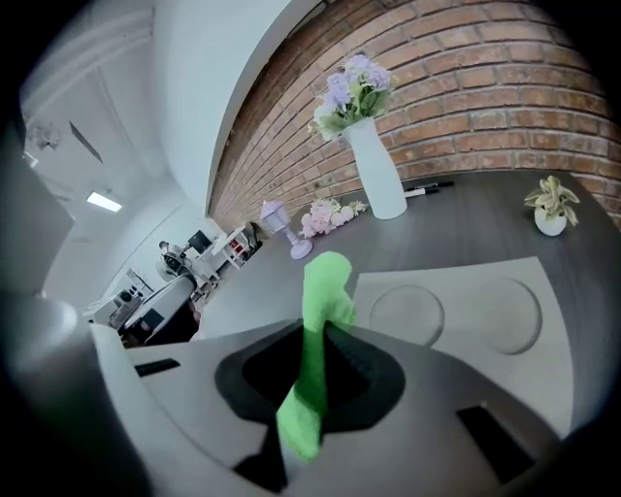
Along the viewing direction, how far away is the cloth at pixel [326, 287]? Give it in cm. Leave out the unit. 10.7
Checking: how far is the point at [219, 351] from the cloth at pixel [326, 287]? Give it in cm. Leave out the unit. 7.9
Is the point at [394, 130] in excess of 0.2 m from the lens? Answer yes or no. Yes.
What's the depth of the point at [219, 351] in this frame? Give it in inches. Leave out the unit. 1.8
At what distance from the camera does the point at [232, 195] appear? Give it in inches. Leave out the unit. 60.0
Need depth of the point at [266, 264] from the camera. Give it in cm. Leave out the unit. 53.9
